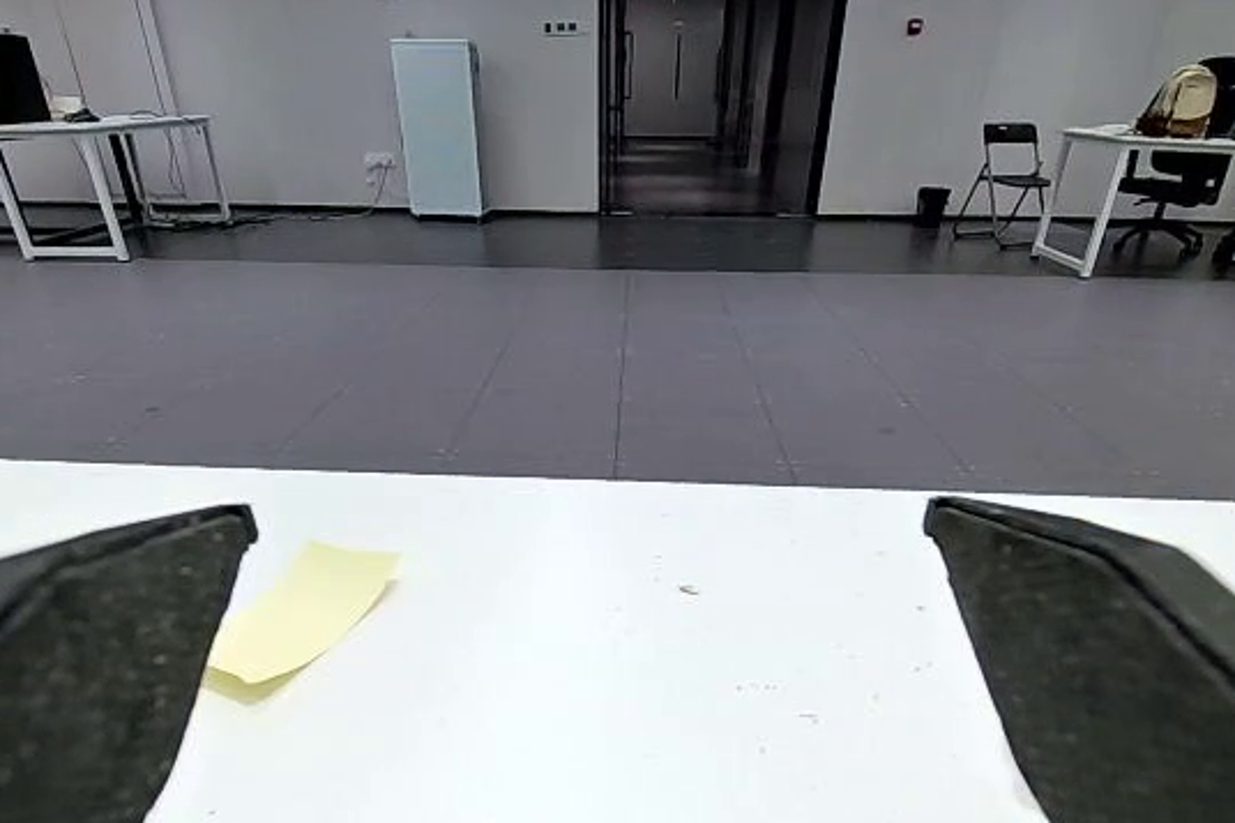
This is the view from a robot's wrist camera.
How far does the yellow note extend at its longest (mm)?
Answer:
81 millimetres.
